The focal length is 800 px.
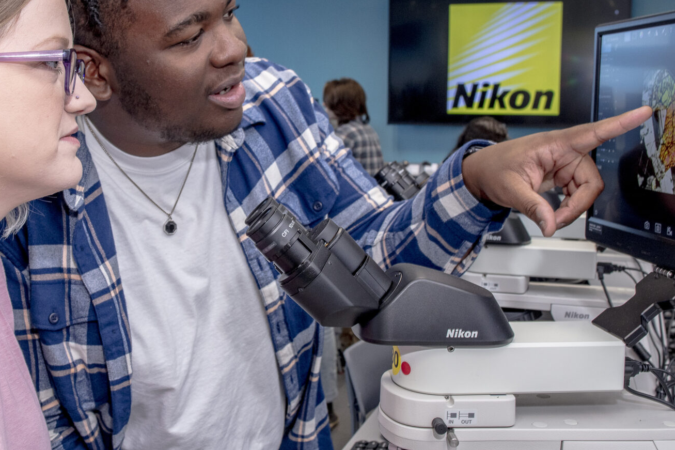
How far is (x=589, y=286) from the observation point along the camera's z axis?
5.51 feet

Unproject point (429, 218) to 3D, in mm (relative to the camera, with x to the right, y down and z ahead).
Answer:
(114, -9, 1023)

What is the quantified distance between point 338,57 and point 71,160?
7.01 metres

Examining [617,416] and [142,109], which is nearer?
[617,416]

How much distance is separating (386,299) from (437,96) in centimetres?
657

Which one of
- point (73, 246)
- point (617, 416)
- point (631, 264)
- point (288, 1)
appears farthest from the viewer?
point (288, 1)

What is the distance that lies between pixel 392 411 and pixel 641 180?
388 millimetres

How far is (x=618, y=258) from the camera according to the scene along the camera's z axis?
1.86 metres

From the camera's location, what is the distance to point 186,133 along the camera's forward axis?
102 centimetres

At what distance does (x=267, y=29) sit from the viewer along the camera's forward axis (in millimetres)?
7726

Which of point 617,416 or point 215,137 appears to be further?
point 215,137

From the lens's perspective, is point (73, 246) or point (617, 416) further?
point (73, 246)

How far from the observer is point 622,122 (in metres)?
0.86

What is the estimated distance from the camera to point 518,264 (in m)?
1.62

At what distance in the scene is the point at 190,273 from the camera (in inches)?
42.9

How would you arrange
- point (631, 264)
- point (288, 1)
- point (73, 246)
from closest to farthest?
point (73, 246) < point (631, 264) < point (288, 1)

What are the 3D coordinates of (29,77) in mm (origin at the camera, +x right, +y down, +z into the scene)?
(-270, -129, 674)

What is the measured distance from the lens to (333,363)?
6.73 ft

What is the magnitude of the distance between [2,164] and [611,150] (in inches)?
27.5

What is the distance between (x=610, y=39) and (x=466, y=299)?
434 millimetres

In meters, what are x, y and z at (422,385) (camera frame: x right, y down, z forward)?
(0.08, 0.16, 0.80)

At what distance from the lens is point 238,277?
1.13 m

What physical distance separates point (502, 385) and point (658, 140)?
0.31 metres
